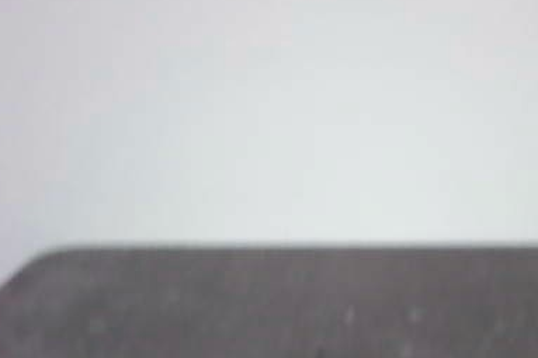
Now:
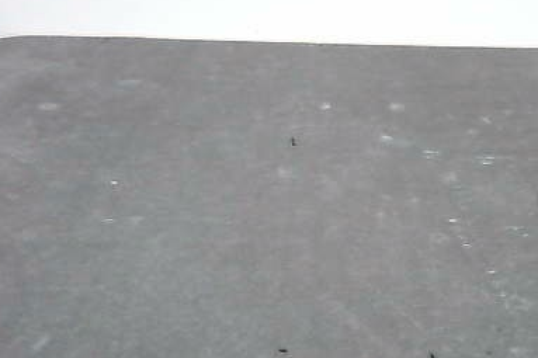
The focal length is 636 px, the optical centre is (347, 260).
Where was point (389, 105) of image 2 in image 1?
[409, 315]
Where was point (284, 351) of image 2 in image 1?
out of view
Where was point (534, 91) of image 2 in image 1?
out of view
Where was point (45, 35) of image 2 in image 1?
[97, 246]
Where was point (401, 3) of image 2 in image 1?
[416, 212]
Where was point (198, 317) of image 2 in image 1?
out of view
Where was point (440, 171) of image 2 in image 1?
out of view
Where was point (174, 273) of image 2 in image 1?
out of view
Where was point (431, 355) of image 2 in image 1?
out of view
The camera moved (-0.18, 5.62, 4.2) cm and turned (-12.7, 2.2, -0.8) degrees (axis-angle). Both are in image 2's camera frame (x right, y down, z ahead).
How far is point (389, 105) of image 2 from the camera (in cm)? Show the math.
In image 1: (409, 315)
Lens distortion: small
With the camera's turn undone = (409, 315) rotated by (12.7, -2.2, 0.8) degrees = (385, 174)
Shift in y = 174 - 105 = 69 px
Pixels from centre = 174 - 260 = -86 px
Depth = (focal length * move down - pixels from centre * move ahead) / shift = (636 * 5.62 - (-86) * 4.2) / 69 = (3574.32 - (-361.2)) / 69 = 3935.52 / 69 = 57.0 cm
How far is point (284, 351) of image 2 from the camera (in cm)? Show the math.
In image 1: out of view, so can't triangulate
Depth by eye ≈ 30.9 cm
